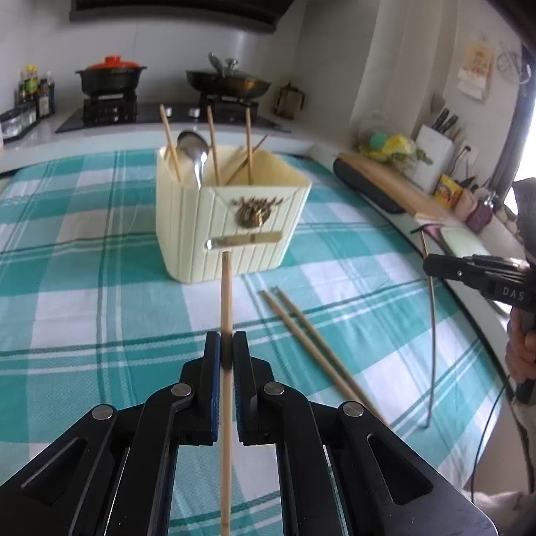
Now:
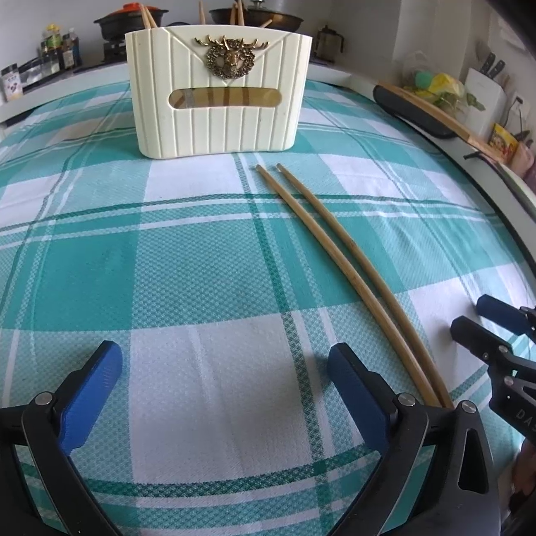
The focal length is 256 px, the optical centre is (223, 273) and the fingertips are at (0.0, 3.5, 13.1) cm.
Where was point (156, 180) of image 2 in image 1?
[193, 307]
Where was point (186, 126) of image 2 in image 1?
[213, 261]
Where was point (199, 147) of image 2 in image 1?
[219, 274]
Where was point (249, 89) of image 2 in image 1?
[262, 233]
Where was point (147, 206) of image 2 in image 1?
[198, 336]
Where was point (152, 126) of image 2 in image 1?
[187, 261]
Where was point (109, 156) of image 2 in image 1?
[140, 275]
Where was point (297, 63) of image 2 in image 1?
[298, 210]
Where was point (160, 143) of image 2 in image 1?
[191, 273]
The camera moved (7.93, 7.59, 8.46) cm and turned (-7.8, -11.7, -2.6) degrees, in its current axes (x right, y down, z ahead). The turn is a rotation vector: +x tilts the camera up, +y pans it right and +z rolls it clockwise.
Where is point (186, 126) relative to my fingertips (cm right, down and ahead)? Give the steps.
Match in image 1: (213, 261)
Lens distortion: too large to triangulate
Depth ≈ 19.3 cm
Right of the camera ≈ -3.2 cm
Down from the camera ≈ -12.7 cm
Offset = (right, down, depth) − fingertips = (-3.2, -12.7, 19.3) − (0.0, 3.5, 13.1) = (-3.2, -16.2, 6.2) cm
Would the fingertips close on that exact spot? no
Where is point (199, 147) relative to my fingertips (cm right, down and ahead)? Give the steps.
Match in image 1: (219, 274)
Lens distortion: too large to triangulate
Depth ≈ 21.2 cm
Right of the camera ≈ -2.2 cm
Down from the camera ≈ -11.5 cm
Offset = (right, down, depth) − fingertips = (-2.2, -11.5, 21.2) − (0.0, 3.5, 13.1) = (-2.2, -15.0, 8.1) cm
Would the fingertips close on that exact spot? no
